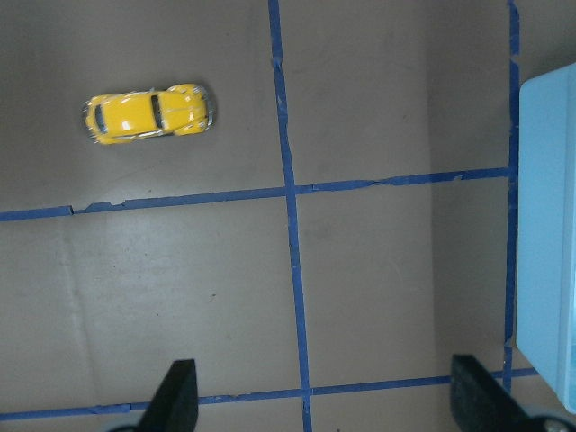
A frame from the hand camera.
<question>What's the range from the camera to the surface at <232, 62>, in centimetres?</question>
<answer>41.7 cm</answer>
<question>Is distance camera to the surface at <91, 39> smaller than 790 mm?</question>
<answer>yes</answer>
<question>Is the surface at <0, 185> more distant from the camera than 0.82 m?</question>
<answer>no</answer>
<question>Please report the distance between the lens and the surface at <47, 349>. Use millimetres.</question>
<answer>474 mm</answer>
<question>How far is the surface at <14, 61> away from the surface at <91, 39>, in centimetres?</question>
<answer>8.1 cm</answer>
